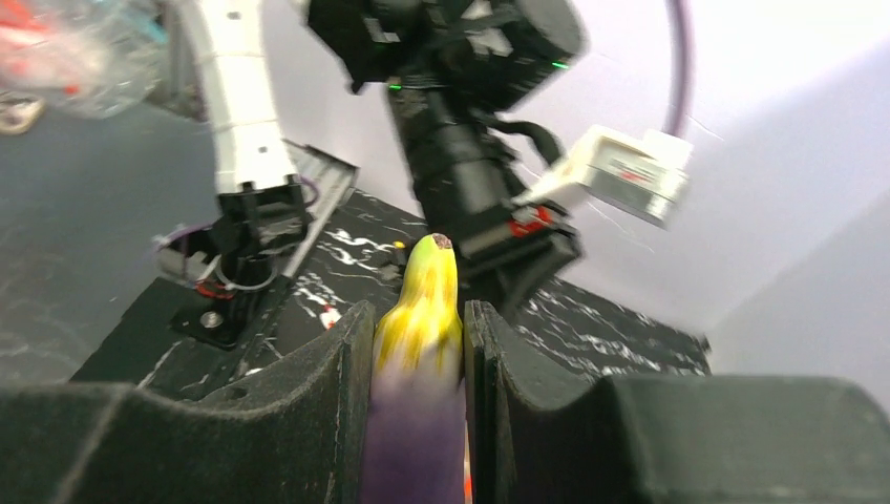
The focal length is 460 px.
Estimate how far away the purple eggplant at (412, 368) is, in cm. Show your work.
Physical size ~ 2.4 cm
Endpoints: (374, 368), (460, 369)
Size in pixels = sqrt((460 - 374)**2 + (369 - 368)**2) = 86 px
Distance = focal length * physical size / size in pixels = 460 * 2.4 / 86 = 12.8 cm
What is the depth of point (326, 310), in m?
0.559
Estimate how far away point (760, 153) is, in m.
0.659
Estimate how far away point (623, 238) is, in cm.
78.0
